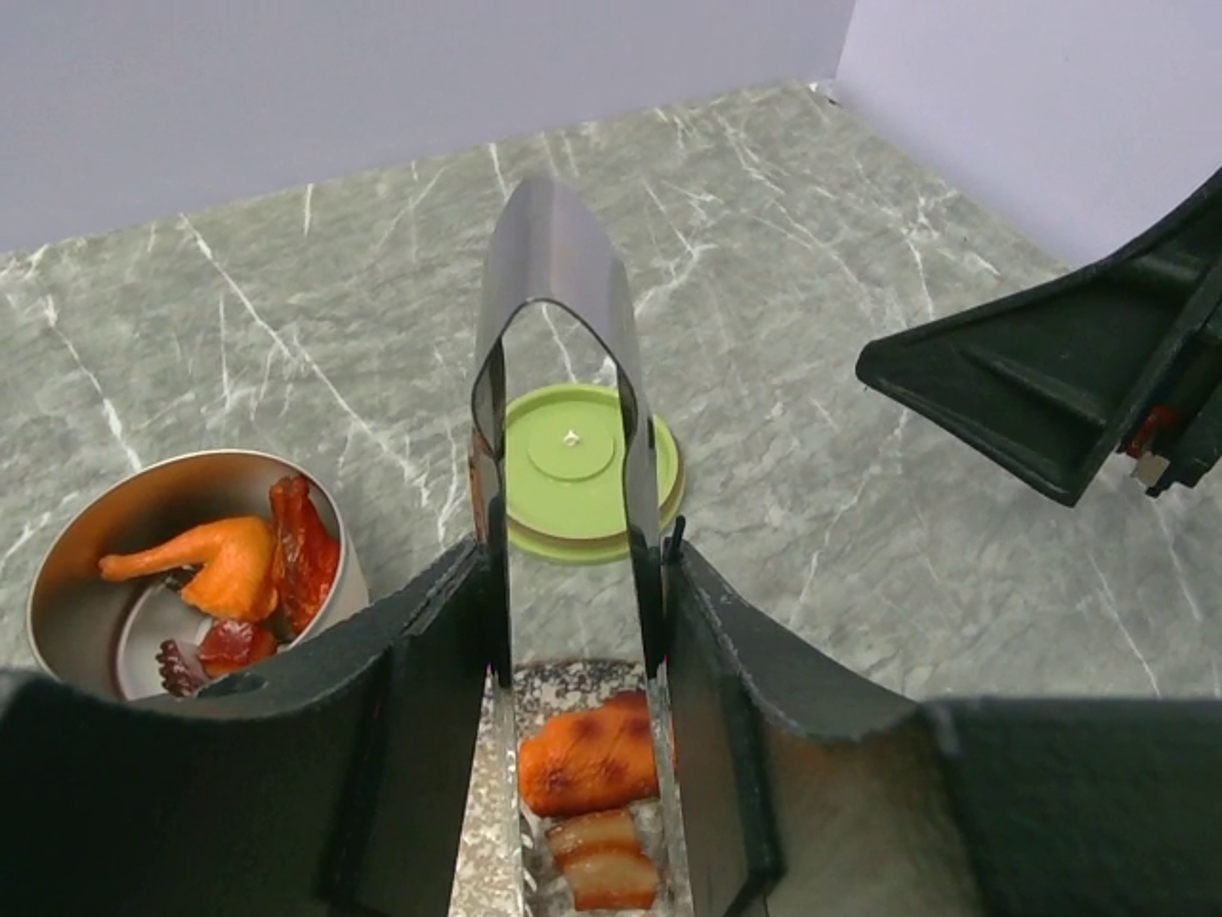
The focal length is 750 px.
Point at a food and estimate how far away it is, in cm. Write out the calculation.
Position in the image: (600, 858)
Edge pixels: (568, 882), (640, 850)
Apparent size = √((640 - 568)² + (882 - 850)²) = 79 px
Actual size ≈ 2.9 cm
Distance from the camera = focal length × actual size / apparent size = 750 × 2.9 / 79 = 27.5 cm
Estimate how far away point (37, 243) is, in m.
0.50
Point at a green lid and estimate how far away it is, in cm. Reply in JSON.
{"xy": [562, 428], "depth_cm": 41.2}
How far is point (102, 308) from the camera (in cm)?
46.3
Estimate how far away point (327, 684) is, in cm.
7.5
